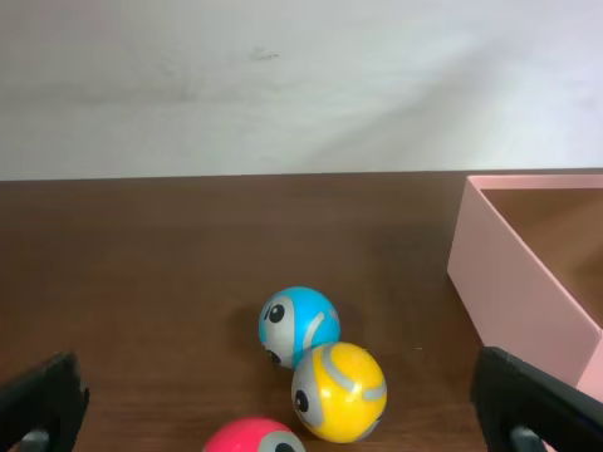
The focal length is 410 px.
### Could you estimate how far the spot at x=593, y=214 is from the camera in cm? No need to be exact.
37

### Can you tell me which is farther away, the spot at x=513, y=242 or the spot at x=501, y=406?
spot at x=513, y=242

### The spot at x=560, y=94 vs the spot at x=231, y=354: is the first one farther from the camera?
Yep.

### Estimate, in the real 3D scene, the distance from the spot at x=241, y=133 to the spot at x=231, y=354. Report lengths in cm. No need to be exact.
37

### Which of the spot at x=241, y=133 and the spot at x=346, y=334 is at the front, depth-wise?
spot at x=346, y=334

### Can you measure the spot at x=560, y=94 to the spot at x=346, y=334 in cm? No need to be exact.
49

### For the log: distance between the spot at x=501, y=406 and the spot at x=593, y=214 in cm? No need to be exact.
36

